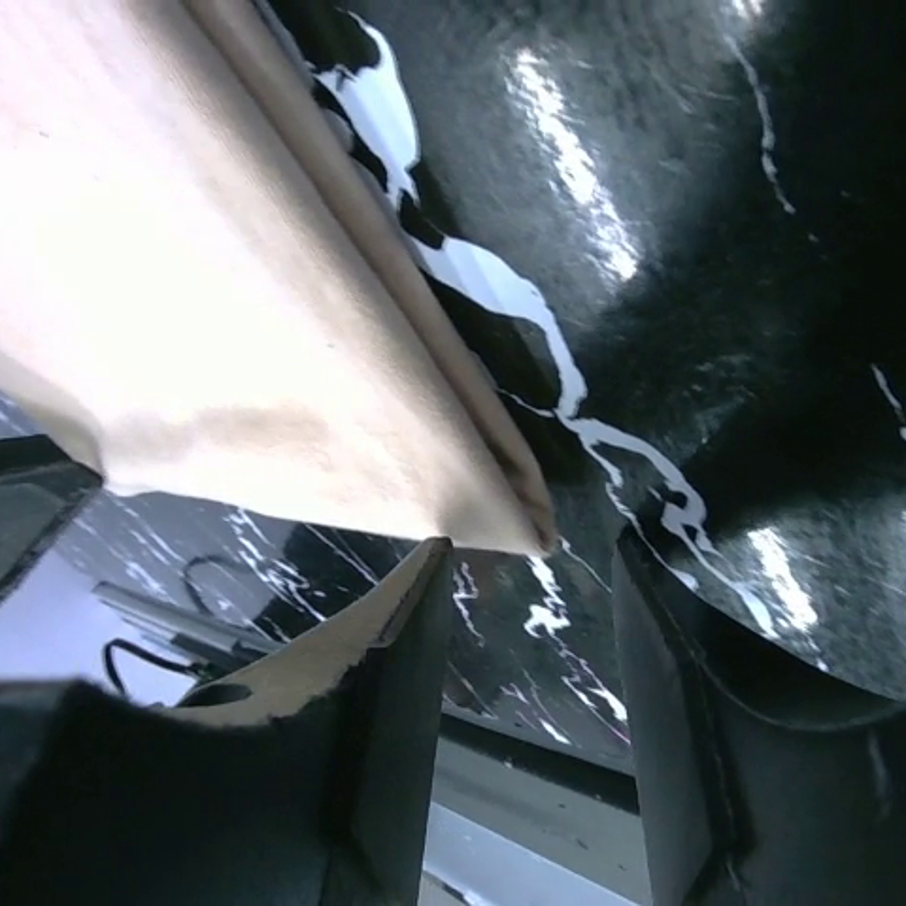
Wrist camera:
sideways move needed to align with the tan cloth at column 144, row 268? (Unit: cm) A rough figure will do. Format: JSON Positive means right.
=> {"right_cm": -8}
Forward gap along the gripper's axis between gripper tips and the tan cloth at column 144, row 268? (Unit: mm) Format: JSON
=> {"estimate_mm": 46}
